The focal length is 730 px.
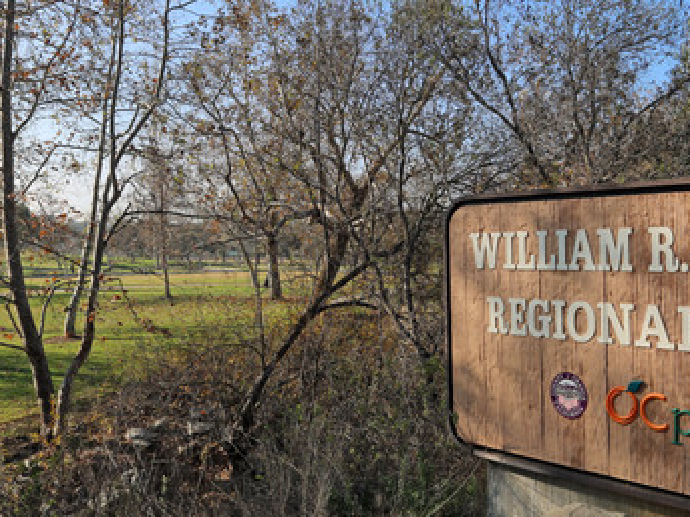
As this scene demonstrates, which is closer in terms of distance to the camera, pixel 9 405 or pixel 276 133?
pixel 276 133

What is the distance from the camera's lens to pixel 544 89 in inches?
505

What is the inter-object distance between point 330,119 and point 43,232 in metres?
4.22

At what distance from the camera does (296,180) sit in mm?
11033

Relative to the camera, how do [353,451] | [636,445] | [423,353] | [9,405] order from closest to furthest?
1. [636,445]
2. [353,451]
3. [423,353]
4. [9,405]

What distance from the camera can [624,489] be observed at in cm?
459

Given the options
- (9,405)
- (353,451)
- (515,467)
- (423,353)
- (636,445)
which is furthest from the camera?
(9,405)

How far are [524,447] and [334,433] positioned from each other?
7.61 feet

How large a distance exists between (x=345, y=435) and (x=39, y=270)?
18.2 ft

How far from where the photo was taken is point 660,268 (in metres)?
4.29

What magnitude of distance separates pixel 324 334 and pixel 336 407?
2160 mm

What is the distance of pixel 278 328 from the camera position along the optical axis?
11.0 meters

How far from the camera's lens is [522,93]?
12.7 metres

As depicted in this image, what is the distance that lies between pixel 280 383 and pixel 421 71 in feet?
16.7

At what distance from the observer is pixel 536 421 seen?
5244 mm

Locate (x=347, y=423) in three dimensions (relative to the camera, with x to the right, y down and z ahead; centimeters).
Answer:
(4, 164, 737)

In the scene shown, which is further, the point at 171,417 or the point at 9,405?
the point at 9,405

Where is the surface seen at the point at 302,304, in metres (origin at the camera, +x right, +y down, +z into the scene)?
(-0.59, 0.68, 10.93)

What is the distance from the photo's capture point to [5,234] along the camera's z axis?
10.2m

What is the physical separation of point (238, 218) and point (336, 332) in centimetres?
219

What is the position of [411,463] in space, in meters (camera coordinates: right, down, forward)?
(0.64, 1.93, 6.88)

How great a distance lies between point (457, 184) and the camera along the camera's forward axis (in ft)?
37.2

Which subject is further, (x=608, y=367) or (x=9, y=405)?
(x=9, y=405)
